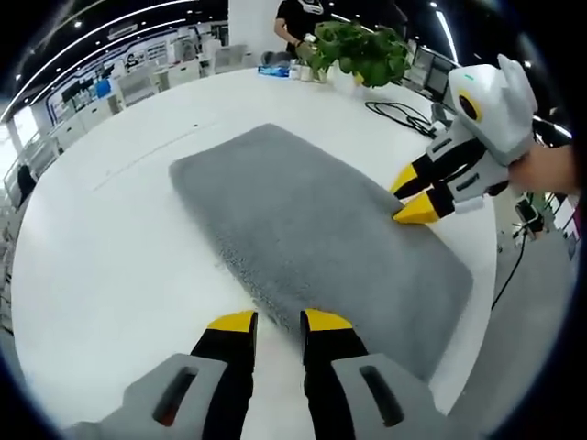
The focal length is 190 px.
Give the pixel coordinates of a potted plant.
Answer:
(362, 50)

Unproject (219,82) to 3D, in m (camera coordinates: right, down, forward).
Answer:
(-0.279, -0.579, 0.601)

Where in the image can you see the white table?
(110, 238)

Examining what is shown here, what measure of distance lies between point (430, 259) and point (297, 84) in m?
0.681

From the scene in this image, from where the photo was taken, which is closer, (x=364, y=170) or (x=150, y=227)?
(x=150, y=227)

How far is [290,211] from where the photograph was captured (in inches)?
6.87

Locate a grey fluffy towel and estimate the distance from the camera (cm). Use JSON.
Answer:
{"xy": [312, 220], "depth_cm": 16.9}

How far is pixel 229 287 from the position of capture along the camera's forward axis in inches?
6.12

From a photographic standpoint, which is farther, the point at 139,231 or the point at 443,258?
the point at 139,231

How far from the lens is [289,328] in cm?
13.5

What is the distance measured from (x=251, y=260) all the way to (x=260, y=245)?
0.014 meters

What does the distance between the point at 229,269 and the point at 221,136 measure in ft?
0.806

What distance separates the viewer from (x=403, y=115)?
49.1cm

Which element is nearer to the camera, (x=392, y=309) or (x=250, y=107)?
(x=392, y=309)

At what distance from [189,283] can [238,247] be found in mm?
58

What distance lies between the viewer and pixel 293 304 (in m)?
0.132

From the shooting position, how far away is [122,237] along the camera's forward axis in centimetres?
17.1

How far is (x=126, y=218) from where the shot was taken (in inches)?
7.37

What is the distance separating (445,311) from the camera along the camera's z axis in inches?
5.14

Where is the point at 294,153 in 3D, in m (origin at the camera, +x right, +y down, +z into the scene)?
(0.009, -0.091, 0.240)
